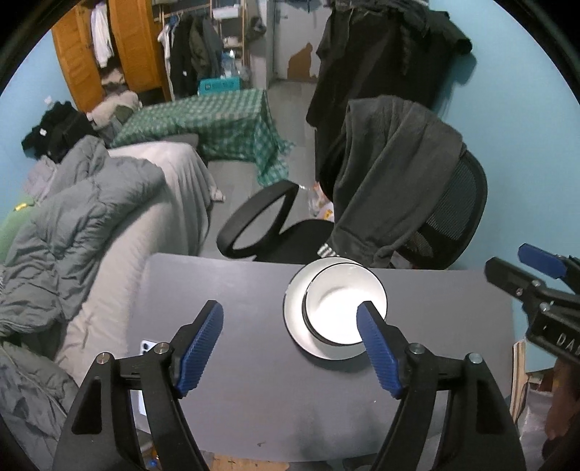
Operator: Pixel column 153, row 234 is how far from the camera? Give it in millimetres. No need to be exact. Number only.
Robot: 730
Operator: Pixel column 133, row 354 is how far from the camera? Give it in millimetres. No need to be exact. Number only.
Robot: 305
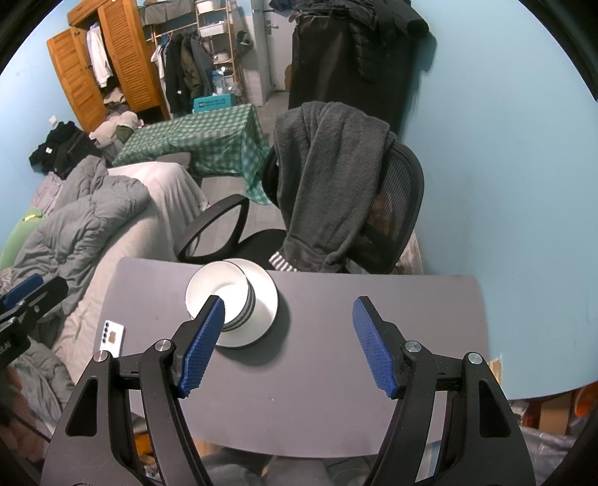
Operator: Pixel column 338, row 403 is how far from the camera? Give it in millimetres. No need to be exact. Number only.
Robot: 330
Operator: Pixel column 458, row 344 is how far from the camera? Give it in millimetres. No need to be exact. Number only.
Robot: 357
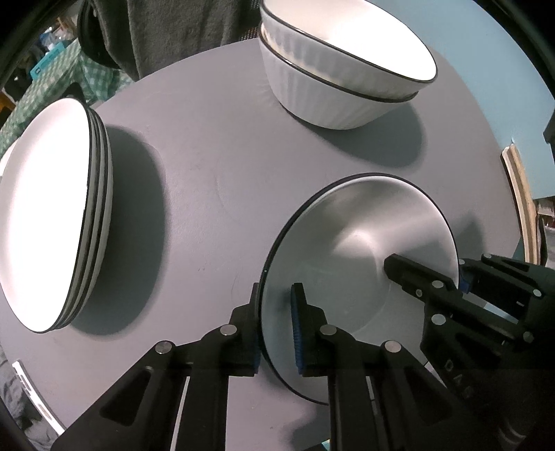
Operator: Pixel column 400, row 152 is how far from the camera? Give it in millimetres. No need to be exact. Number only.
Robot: 133
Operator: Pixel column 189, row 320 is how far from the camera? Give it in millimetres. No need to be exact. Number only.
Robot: 111
